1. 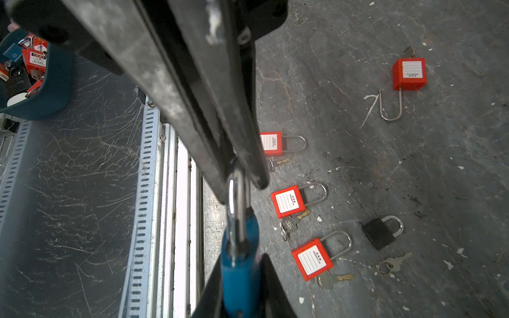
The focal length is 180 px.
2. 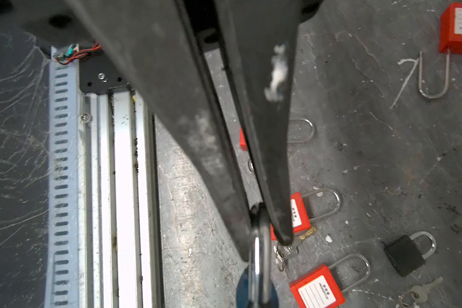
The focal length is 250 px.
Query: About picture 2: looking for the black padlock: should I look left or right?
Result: Right.
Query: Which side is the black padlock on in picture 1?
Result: Right.
